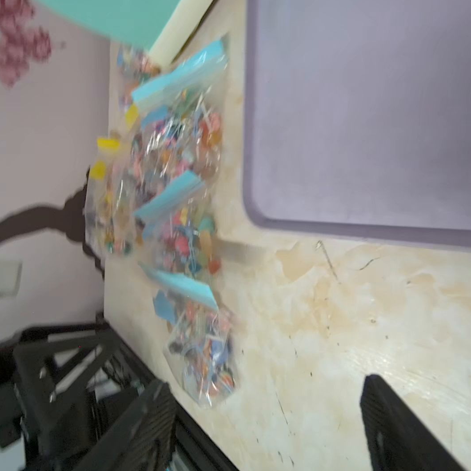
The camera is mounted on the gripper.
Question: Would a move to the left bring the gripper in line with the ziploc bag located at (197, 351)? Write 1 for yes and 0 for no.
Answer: 1

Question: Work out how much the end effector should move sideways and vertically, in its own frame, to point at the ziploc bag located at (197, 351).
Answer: 3.2 inches left, 7.2 inches down

